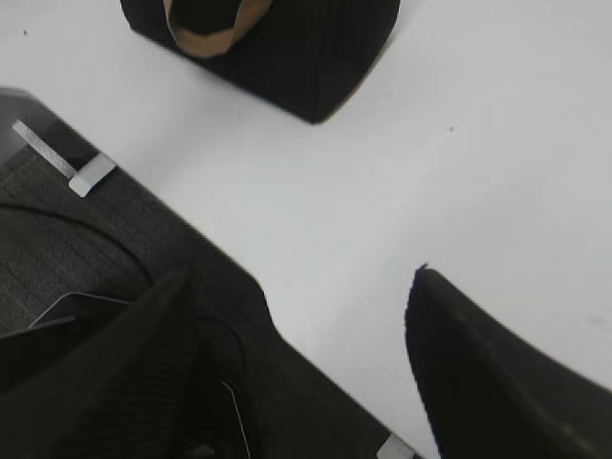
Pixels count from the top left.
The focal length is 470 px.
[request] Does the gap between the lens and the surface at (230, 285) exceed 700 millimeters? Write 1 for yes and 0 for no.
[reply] 1
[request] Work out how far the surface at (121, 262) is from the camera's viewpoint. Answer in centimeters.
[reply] 111.9 centimeters.
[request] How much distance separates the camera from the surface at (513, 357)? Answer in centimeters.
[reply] 8.0 centimeters.
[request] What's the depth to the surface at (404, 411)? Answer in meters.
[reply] 0.355 meters.
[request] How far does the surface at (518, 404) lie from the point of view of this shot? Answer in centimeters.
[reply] 6.7 centimeters.
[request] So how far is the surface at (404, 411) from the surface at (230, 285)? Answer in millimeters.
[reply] 788 millimeters.
